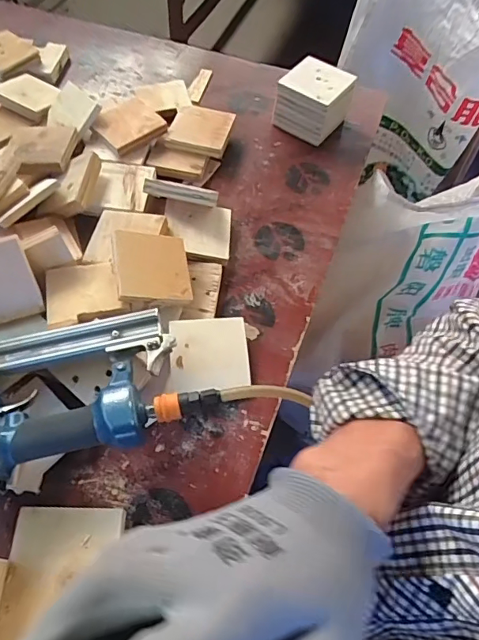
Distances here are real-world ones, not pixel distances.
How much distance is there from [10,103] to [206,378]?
53.4cm

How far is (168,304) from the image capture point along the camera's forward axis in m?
0.564

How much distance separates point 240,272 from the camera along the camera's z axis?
25.34 inches

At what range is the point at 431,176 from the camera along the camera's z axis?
3.910 ft

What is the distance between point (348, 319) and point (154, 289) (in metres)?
0.511

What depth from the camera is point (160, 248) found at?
0.573 m

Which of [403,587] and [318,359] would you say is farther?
[318,359]

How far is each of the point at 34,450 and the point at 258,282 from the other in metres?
0.339

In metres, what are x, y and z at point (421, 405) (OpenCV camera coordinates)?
(0.114, 0.054, 0.303)

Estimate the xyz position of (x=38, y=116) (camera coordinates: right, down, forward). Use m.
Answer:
(-0.305, -0.307, 0.728)

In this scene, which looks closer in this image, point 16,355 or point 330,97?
point 16,355

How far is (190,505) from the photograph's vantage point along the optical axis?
0.490 m

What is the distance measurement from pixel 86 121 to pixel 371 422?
62.3 centimetres

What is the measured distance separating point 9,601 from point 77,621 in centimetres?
30.0

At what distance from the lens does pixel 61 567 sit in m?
0.442

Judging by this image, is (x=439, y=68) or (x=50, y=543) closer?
(x=50, y=543)

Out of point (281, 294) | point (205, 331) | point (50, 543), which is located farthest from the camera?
point (281, 294)

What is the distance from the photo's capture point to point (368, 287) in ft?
3.057

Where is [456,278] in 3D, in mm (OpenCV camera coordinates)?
(402, -77, 906)

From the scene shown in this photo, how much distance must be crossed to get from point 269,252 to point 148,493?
1.149 feet

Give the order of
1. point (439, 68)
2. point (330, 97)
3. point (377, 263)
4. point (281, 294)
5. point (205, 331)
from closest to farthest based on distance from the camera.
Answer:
point (205, 331) < point (281, 294) < point (330, 97) < point (377, 263) < point (439, 68)

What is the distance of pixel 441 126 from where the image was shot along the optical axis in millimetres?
1076

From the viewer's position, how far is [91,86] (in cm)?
81.6
